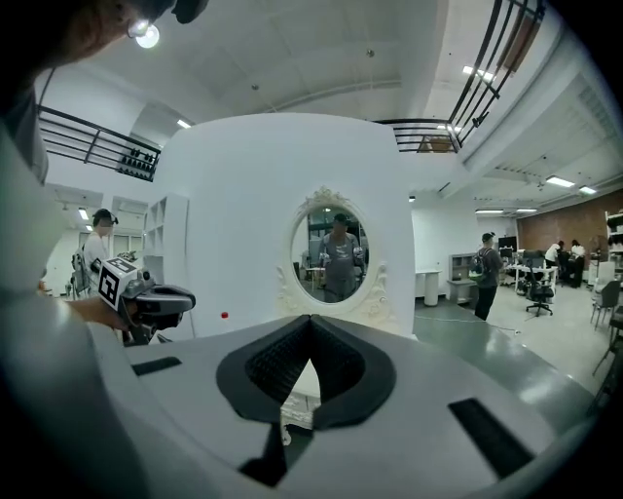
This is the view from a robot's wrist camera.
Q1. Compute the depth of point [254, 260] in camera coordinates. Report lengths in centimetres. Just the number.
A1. 93.2

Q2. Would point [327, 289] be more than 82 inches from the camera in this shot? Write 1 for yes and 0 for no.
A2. 0

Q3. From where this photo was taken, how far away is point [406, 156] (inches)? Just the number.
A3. 79.5

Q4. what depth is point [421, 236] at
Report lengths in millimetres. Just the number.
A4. 2935

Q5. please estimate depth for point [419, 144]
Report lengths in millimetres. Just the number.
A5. 2005

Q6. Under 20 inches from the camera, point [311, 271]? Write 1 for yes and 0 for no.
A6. 0

